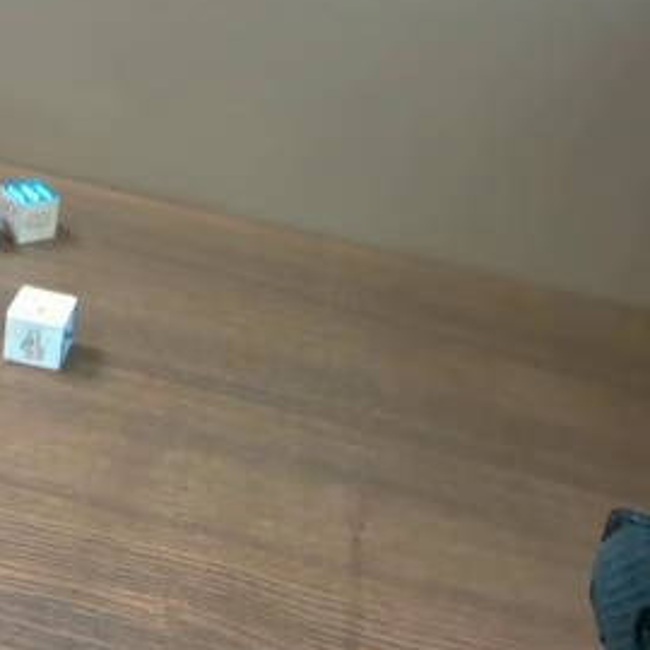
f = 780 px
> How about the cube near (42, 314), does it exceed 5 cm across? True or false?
false
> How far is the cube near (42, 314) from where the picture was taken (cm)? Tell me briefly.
The distance from the camera to the cube near (42, 314) is 39.8 cm.
